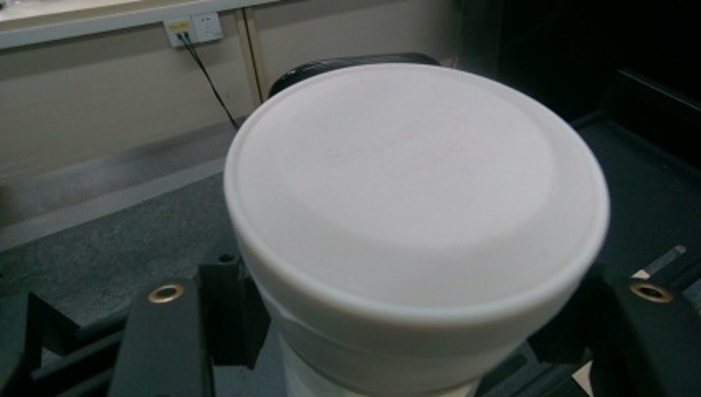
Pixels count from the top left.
Input: Find the distance between the spot at pixel (x=30, y=37) and the camera. Use m. Reply in plain English.
Output: The depth of the spot at pixel (x=30, y=37) is 1.36 m.
Input: Depth estimate for the spot at pixel (x=181, y=63), please. Use m. Reply in plain English.
Output: The z-distance from the camera to the spot at pixel (x=181, y=63) is 1.68 m.
Input: Give me the depth of the spot at pixel (x=354, y=35). Use m. Reply in plain English.
Output: The range from the camera to the spot at pixel (x=354, y=35) is 1.97 m.
Input: At what distance from the camera does the spot at pixel (x=151, y=32) appear? Use m. Reply in plain English.
Output: In camera coordinates, the spot at pixel (x=151, y=32) has a depth of 1.56 m.
Input: ok so the spot at pixel (x=204, y=119) and the spot at pixel (x=35, y=126), which one is further away from the camera in this shot
Reply in plain English.
Output: Checking the spot at pixel (x=204, y=119) against the spot at pixel (x=35, y=126), the farther from the camera turns out to be the spot at pixel (x=204, y=119).
